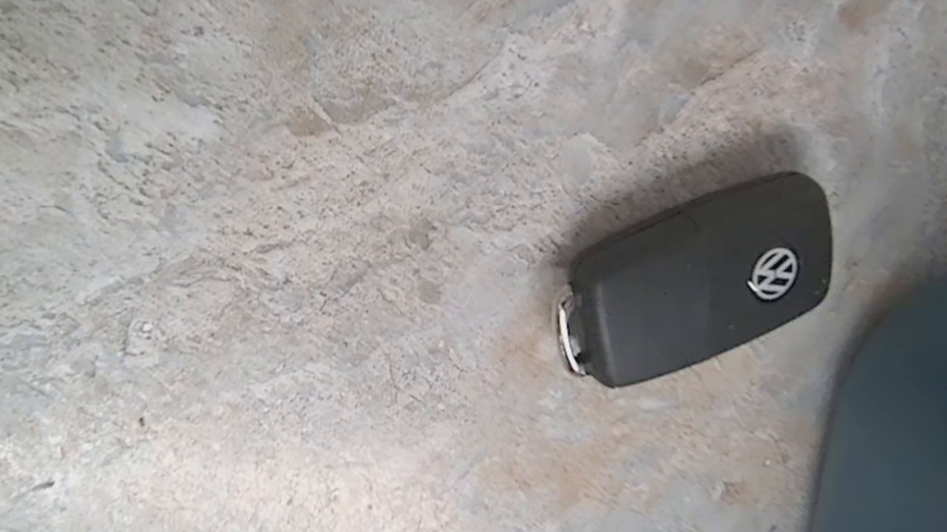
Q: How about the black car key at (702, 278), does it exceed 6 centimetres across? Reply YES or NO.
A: NO
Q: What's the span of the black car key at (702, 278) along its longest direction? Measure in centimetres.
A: 6.7 centimetres
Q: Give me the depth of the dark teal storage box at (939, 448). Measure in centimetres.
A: 19.4 centimetres
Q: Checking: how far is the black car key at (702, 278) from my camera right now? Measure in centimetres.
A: 18.8 centimetres
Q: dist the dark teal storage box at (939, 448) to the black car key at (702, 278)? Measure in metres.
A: 0.066 metres
